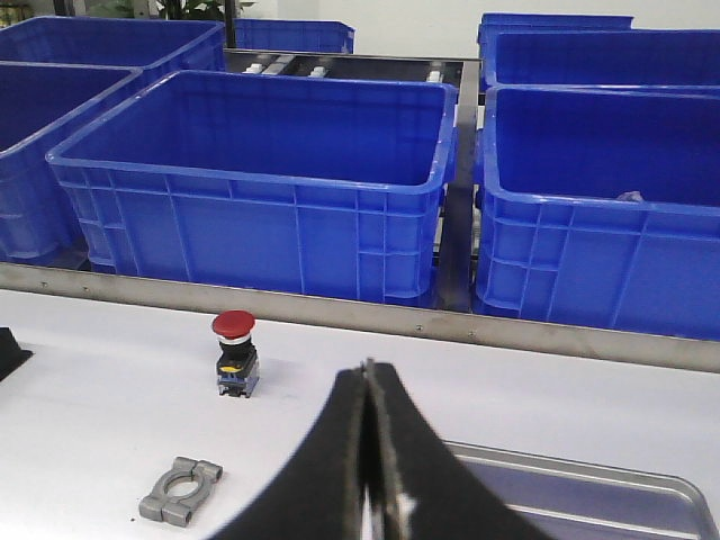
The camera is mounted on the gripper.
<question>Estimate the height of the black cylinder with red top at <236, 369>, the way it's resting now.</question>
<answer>2.9 in.</answer>
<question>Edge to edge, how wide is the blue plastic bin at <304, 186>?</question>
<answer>16.0 in.</answer>
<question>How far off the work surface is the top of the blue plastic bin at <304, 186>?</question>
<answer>8.2 in.</answer>
